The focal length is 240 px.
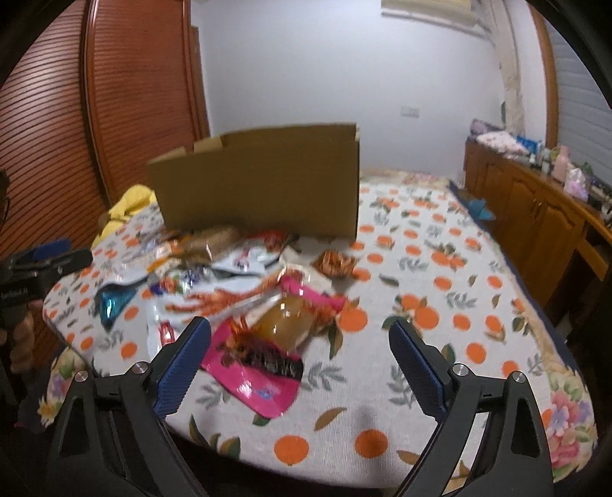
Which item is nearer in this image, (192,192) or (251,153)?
(251,153)

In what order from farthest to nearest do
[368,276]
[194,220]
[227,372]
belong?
1. [194,220]
2. [368,276]
3. [227,372]

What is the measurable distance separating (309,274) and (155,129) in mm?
1152

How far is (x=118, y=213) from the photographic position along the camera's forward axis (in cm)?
59.2

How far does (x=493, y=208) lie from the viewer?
4.322ft

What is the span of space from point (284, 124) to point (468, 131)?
70.47 inches

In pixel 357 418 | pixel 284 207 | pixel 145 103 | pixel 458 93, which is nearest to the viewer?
pixel 357 418

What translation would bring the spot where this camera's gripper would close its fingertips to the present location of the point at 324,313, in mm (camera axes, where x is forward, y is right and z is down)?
(45, 18, 9)

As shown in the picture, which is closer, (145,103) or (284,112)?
(145,103)

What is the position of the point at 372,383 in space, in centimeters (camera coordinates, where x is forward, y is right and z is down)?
(14.1, 5.1, 9.1)

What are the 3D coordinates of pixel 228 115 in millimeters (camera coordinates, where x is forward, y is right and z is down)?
(2002, -711, -1387)

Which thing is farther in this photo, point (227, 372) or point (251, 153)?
point (251, 153)

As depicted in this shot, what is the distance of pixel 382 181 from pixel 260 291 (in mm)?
1271

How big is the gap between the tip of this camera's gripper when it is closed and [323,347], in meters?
0.058

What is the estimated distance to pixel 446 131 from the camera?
1655 mm

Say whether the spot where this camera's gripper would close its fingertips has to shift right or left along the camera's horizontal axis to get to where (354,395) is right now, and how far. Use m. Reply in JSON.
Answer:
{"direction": "right", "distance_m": 0.036}

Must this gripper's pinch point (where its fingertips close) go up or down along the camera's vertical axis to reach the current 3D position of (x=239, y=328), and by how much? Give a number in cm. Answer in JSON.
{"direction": "down", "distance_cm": 2.0}

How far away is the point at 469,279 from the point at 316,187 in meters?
0.202

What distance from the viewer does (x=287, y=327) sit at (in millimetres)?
156

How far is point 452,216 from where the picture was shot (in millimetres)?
325

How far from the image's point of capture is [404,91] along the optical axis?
1.556 meters

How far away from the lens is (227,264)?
9.51 inches

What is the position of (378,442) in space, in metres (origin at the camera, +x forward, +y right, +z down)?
(0.105, 0.048, 0.117)

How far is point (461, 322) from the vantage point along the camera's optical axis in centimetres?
16.8

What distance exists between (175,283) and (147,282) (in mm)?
66

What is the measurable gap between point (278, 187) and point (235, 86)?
225.6 centimetres

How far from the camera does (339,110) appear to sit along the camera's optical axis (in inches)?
71.17
